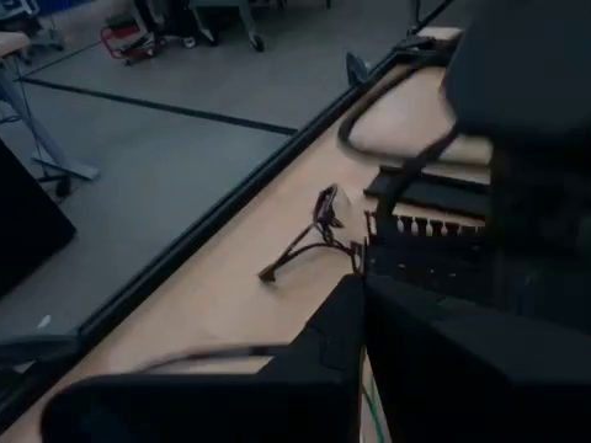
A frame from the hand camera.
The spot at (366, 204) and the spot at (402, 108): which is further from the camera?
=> the spot at (402, 108)
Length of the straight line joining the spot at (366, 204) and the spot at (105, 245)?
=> ~1712 millimetres
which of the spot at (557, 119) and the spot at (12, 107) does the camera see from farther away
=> the spot at (12, 107)
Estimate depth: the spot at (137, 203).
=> ~2082 millimetres
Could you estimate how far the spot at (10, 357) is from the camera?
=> ~381 millimetres
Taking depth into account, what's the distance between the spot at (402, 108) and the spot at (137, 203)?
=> ~1759 millimetres
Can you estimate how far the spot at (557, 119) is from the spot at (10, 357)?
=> ~457 millimetres
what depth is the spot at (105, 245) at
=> ~1887 millimetres
